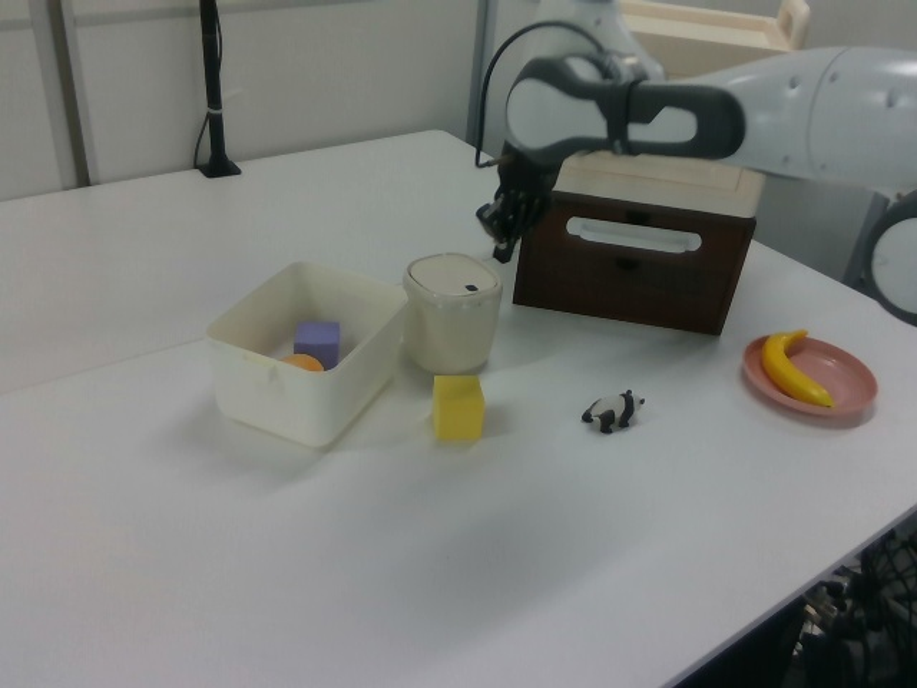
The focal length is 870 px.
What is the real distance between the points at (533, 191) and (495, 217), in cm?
5.6
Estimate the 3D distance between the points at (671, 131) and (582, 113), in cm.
9.3
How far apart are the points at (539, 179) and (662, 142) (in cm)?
27.9
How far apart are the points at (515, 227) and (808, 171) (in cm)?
43.1
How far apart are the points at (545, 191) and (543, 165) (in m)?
0.039
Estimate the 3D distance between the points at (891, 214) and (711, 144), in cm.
16.8
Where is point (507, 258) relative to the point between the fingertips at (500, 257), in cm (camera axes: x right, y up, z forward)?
0.9, -0.3, -0.7
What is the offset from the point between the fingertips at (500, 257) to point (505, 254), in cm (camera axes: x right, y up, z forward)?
0.5, 0.2, -1.9
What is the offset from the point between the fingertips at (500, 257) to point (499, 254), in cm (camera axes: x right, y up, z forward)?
-0.3, 0.2, -2.1
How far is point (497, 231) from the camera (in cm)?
107.5
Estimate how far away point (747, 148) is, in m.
0.724
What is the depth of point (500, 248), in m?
1.122
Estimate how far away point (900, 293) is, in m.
0.604
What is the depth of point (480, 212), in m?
1.056
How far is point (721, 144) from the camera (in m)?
0.723
